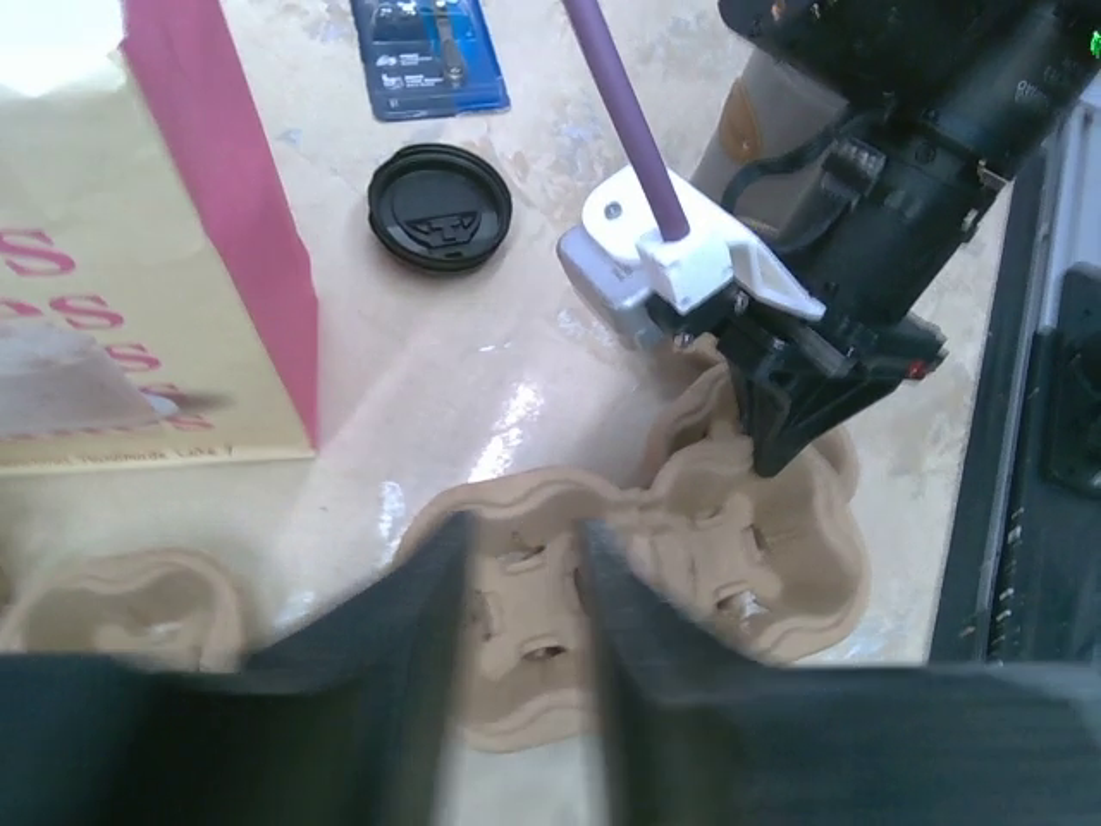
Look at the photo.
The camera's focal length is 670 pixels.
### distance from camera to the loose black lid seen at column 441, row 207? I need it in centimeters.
about 45 centimeters

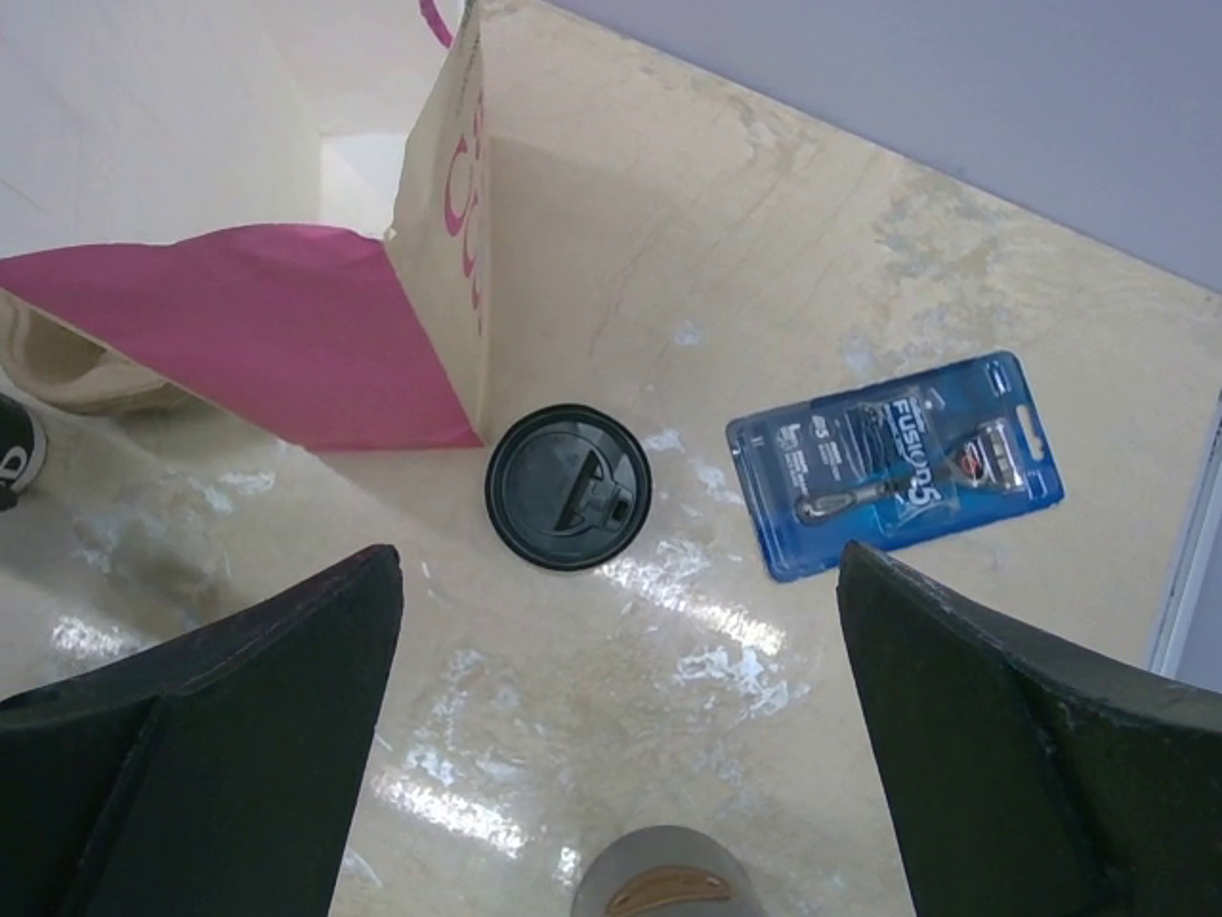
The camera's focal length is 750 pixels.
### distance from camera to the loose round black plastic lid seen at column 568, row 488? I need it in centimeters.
about 43 centimeters

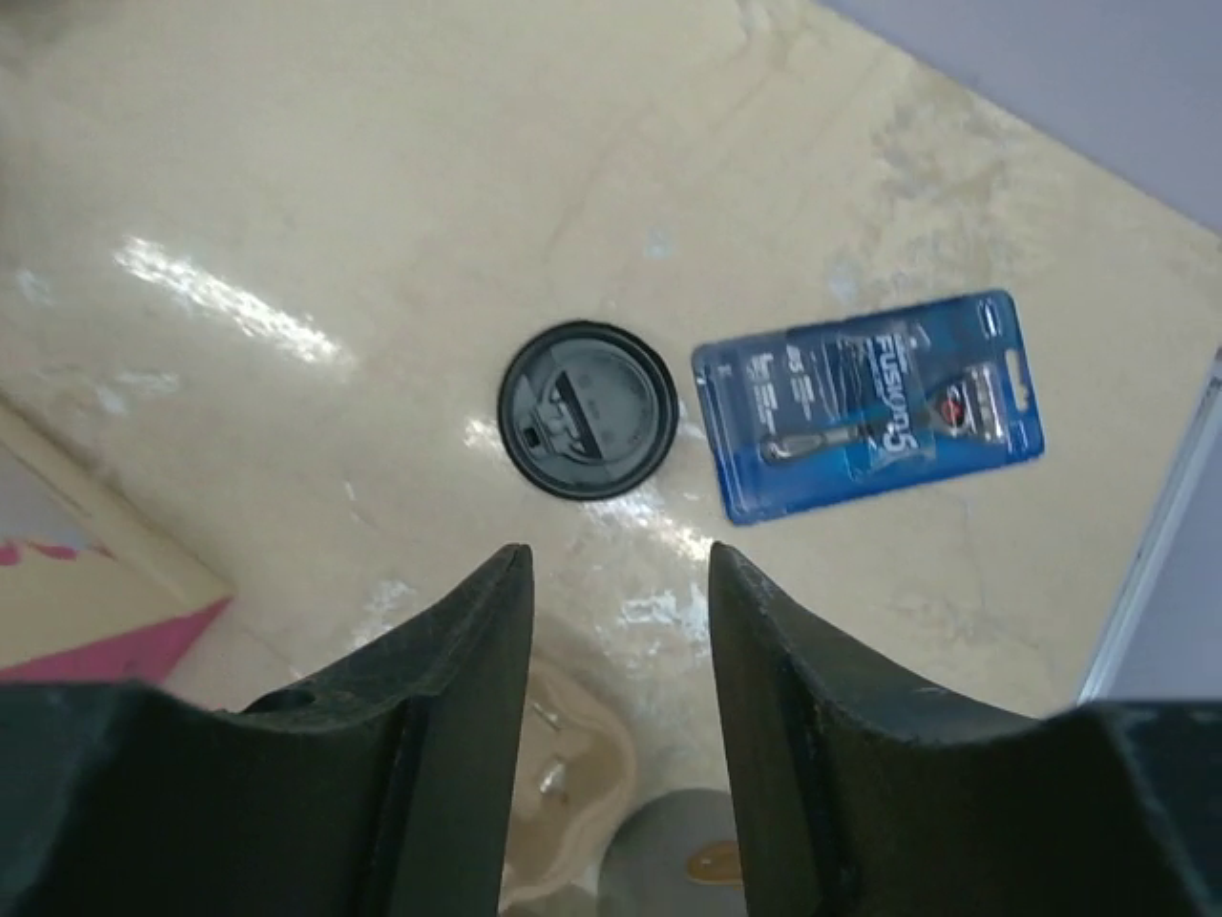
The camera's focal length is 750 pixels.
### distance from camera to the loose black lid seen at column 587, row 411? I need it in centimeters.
about 39 centimeters

